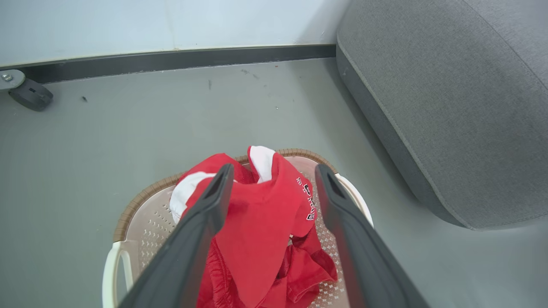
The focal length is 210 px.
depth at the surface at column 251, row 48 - 54.8 centimetres.
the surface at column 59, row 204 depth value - 33.9 centimetres.
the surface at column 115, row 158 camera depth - 39.4 centimetres.
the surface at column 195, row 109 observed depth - 48.2 centimetres.
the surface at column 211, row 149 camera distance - 45.4 centimetres.
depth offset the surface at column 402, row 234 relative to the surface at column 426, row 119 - 9.5 centimetres.
